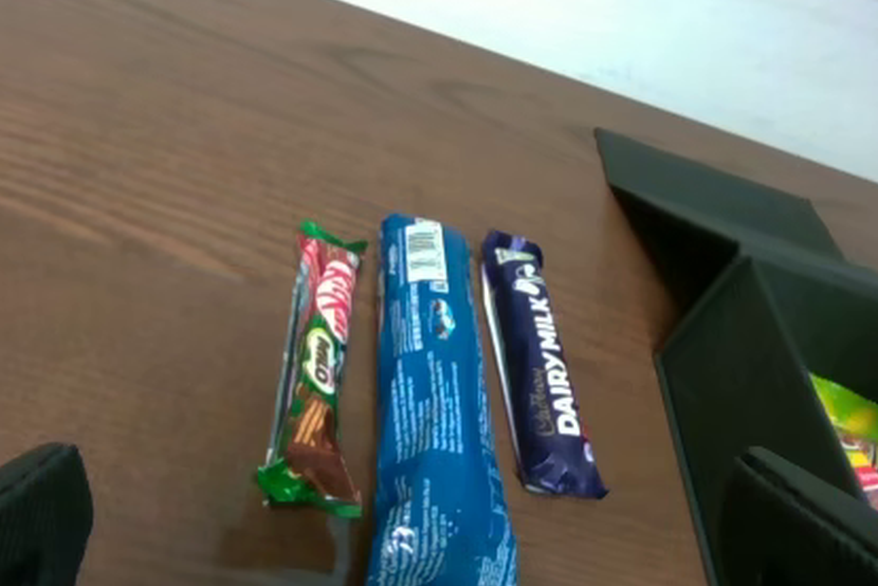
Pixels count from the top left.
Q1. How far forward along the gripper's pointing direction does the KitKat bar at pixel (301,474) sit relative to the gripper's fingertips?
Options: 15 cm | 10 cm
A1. 10 cm

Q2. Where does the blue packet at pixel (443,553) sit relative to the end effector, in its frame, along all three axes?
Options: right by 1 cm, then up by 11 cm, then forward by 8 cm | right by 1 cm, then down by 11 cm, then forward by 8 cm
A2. right by 1 cm, then down by 11 cm, then forward by 8 cm

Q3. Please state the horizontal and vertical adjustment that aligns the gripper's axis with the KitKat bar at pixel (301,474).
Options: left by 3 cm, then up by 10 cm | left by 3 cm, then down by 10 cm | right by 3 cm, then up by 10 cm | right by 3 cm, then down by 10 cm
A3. left by 3 cm, then down by 10 cm

